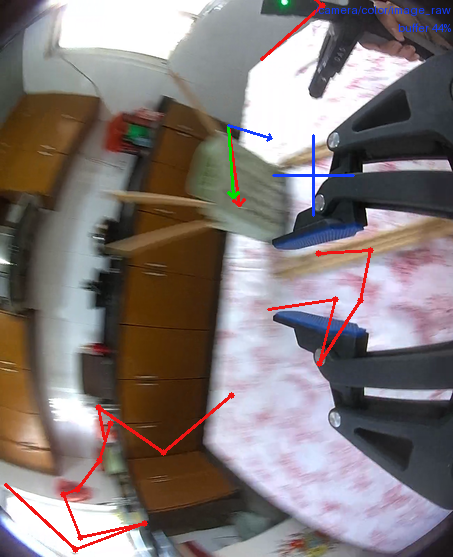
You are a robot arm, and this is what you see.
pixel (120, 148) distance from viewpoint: 1.5 metres
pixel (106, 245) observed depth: 1.3 metres
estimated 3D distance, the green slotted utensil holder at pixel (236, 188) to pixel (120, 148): 2.0 metres
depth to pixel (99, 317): 1.6 metres
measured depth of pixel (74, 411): 1.3 metres
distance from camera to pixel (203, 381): 1.5 metres
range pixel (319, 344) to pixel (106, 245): 1.5 metres
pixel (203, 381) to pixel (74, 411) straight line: 1.3 metres
